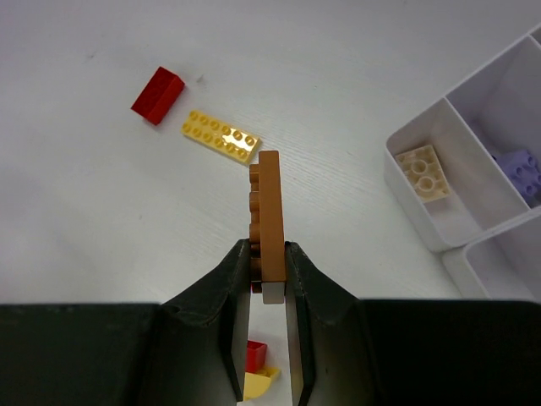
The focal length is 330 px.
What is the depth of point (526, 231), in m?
0.218
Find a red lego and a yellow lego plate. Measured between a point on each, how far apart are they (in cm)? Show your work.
Red lego: pixel (164, 88), depth ≈ 39.4 cm
Yellow lego plate: pixel (237, 144), depth ≈ 35.9 cm
Offset across the image ≈ 11.6 cm
Depth offset = 39.4 - 35.9 = 3.5 cm
Distance = √(offset across the image² + depth offset²) = √(11.6² + 3.5²) = 12.1 cm
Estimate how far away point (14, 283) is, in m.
0.415
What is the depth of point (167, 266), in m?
0.359
